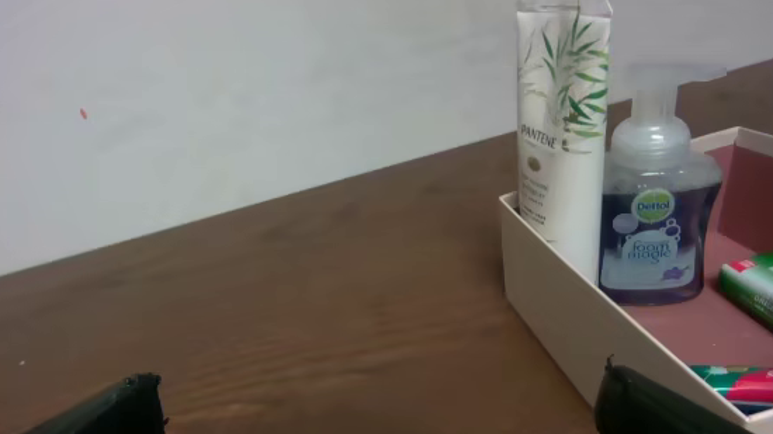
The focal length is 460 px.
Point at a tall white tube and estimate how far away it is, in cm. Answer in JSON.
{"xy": [562, 111], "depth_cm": 23.4}
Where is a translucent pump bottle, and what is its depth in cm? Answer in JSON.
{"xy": [658, 204], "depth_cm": 27.6}
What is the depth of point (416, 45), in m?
0.559
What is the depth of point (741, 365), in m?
0.265
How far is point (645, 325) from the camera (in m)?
0.304
